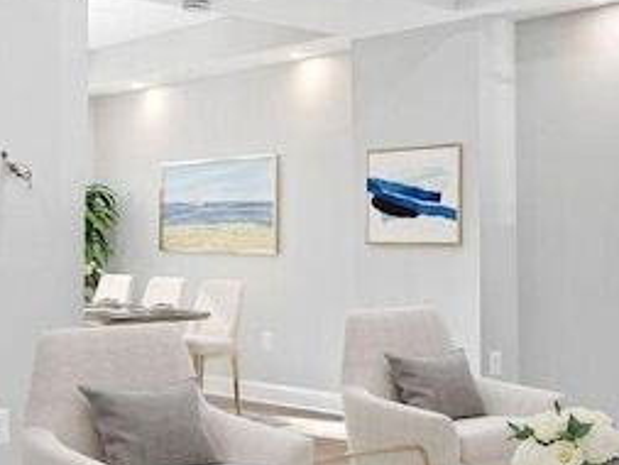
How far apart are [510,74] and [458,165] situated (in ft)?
2.02

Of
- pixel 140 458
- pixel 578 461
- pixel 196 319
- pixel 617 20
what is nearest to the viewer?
pixel 578 461

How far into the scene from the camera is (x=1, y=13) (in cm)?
413

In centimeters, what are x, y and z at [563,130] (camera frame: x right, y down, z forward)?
(141, -56, 572)

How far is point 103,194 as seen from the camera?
9172 mm

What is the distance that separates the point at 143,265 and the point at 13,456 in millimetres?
4823

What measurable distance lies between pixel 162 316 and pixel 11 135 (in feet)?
8.10

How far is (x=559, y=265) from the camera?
5758 mm

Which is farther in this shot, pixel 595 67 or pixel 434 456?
pixel 595 67

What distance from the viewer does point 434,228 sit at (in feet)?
19.8

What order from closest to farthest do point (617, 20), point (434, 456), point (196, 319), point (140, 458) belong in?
point (140, 458) < point (434, 456) < point (617, 20) < point (196, 319)

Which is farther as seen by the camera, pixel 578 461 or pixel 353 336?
pixel 353 336

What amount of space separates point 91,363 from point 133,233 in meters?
5.51

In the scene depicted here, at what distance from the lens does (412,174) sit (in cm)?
618

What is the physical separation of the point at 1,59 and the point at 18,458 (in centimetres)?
153

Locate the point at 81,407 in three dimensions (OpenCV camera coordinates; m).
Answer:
(-0.74, 0.57, 3.55)

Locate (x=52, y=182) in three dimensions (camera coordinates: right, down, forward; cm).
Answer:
(-100, -20, 425)

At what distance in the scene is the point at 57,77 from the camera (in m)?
4.27

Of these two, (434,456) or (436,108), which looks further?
(436,108)

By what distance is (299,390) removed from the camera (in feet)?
24.2

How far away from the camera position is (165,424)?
3.48m

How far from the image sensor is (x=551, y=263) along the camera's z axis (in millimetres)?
5793

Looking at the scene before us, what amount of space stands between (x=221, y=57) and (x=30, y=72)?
3518 mm
